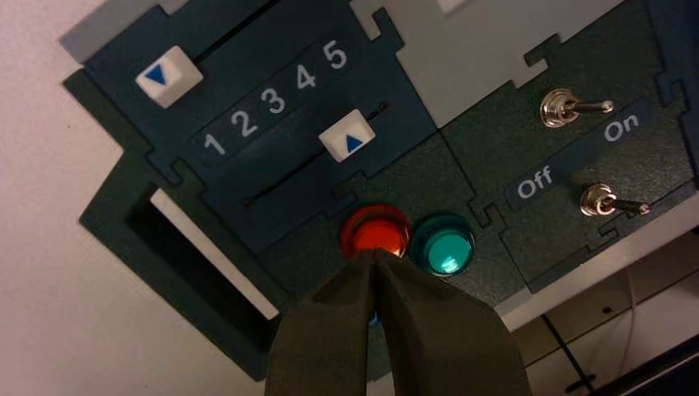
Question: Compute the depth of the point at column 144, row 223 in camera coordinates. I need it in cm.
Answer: around 16 centimeters

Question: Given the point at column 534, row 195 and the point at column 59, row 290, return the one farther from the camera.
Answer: the point at column 59, row 290

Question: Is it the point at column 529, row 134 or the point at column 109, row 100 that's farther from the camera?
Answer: the point at column 529, row 134

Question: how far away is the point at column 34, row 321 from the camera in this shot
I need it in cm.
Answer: around 25 centimeters

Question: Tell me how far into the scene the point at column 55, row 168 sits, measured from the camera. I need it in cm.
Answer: around 22 centimeters

